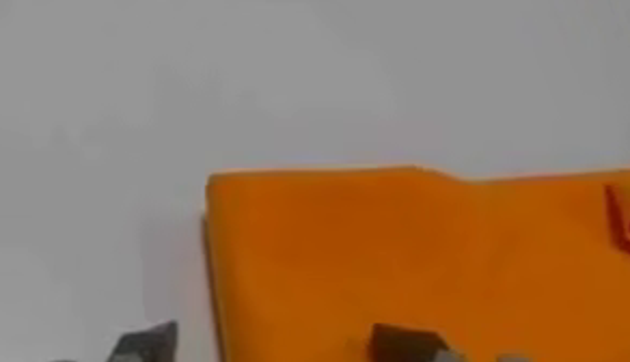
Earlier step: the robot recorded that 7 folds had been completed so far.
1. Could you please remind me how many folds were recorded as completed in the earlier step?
The earlier step recorded 7 completed folds.
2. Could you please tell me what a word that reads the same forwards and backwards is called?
It is called a palindrome.
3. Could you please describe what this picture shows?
The picture shows a piece of bright orange fabric lying on a plain grey-white surface, with dark gripper tips at the bottom edge.
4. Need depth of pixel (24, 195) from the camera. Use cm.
About 25.8 cm
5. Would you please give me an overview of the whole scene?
A smooth orange cloth item, which looks folded, lies on a plain pale grey surface. Two dark gripper tips are visible along the bottom edge, and the image is slightly blurry.
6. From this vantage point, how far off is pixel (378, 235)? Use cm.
About 27.7 cm
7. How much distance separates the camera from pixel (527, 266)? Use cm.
About 30.6 cm
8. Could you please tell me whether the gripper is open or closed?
The gripper appears to be open, as its two tips are apart.
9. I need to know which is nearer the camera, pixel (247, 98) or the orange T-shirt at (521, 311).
The orange T-shirt at (521, 311)
